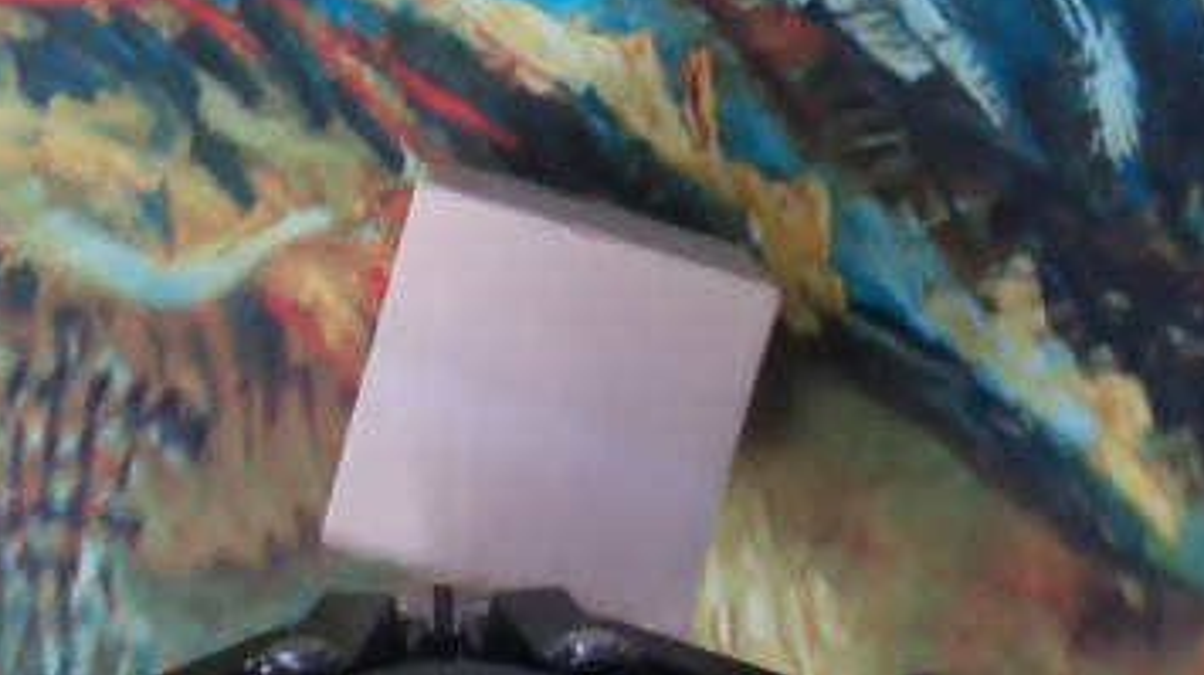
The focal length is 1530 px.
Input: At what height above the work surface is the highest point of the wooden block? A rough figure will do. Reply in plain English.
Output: Measured up from the work surface, the highest point of the wooden block is at 6cm.
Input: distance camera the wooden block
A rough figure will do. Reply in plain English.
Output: The wooden block lies at roughly 24cm from the camera.
